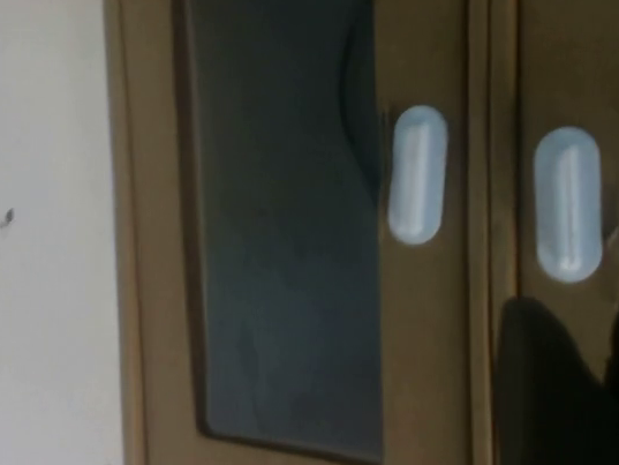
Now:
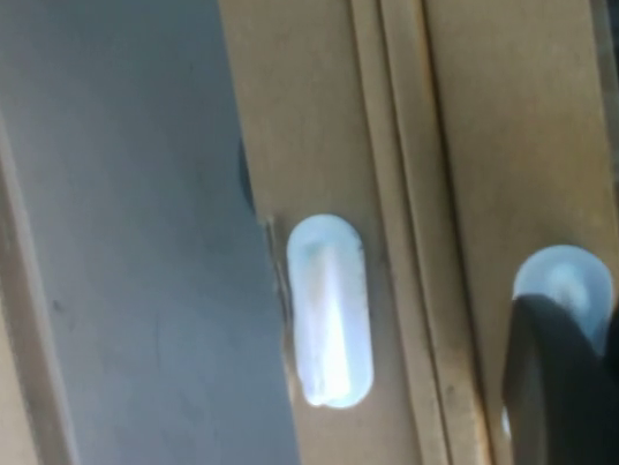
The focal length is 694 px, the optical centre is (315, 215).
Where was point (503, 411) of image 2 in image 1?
[523, 245]
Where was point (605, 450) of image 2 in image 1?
on the gripper
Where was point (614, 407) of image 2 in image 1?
on the gripper
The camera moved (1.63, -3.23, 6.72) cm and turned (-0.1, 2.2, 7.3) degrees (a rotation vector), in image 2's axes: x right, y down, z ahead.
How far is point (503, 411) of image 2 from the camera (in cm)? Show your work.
Same point in image 1: (523, 245)
Lens distortion: small
With the camera's turn undone = (523, 245) rotated by (0.1, -2.2, -7.3) degrees = (496, 219)
Shift in y = 219 - 411 = -192 px
Pixels from centre = 219 - 215 = 4 px
Depth = (focal length * move down - pixels from centre * move ahead) / shift = (694 * (-3.23) - 4 * 6.72) / (-192) = (-2241.62 - 26.88) / (-192) = -2268.5 / (-192) = 11.8 cm
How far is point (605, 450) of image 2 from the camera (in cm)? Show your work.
Same point in image 1: it moves with the camera, so can't triangulate
Depth ~ 7.0 cm
